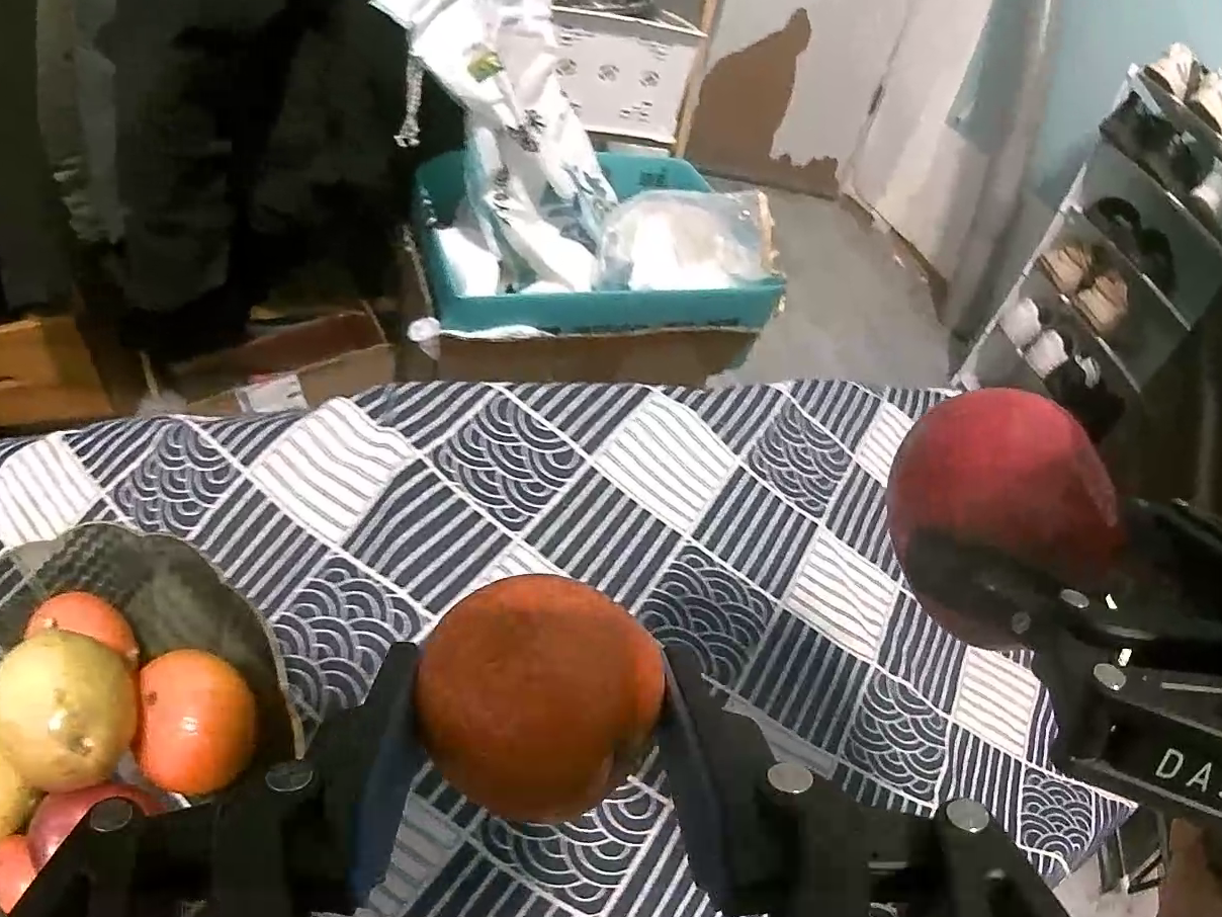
### The teal crate at (440, 182) is the goal: which vertical direction on screen gets the orange at (536, 680) there?
(A) up
(B) down
(A)

### Would you say the orange at (536, 680) is wider than 88 millimeters?
(A) Yes
(B) No
(B)

### Compared with the teal crate at (440, 182), is the orange at (536, 680) farther from the camera or closer to it?
(A) closer
(B) farther
(A)

